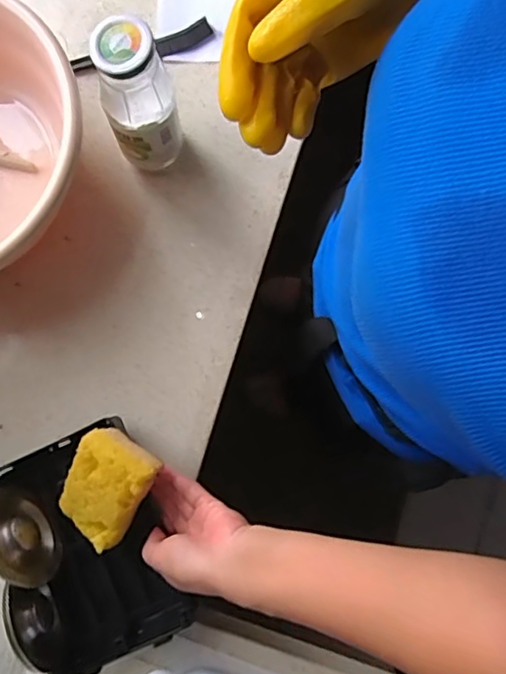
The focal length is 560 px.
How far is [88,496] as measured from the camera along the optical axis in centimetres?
46.0

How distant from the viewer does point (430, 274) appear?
230mm

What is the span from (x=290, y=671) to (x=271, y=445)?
686 mm

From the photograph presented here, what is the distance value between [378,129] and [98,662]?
464mm

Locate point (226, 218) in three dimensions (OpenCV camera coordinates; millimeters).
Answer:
(-28, -122, 567)

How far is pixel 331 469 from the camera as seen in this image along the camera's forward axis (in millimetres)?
1148

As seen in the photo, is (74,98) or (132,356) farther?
(132,356)

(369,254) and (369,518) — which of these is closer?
(369,254)

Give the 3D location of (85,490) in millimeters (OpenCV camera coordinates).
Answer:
(-138, 125, 460)

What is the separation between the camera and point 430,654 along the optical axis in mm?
338

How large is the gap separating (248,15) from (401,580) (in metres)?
0.336

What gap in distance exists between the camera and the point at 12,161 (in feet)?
1.833

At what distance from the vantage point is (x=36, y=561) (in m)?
0.467

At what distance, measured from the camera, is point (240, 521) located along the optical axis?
1.421ft

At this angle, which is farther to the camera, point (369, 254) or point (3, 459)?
point (3, 459)

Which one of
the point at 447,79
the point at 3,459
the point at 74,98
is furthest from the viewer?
the point at 3,459

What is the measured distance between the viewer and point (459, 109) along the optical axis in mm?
230

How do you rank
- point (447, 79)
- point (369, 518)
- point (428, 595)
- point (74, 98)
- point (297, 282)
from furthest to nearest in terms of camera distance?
point (297, 282) → point (369, 518) → point (74, 98) → point (428, 595) → point (447, 79)

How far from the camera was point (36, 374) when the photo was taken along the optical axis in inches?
21.40

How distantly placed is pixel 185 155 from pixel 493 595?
0.459 meters

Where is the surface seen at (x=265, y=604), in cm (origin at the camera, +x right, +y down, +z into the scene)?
(0.7, 17.6, 38.2)

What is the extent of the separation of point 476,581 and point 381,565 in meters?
0.057

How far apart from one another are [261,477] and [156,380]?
2.181 ft
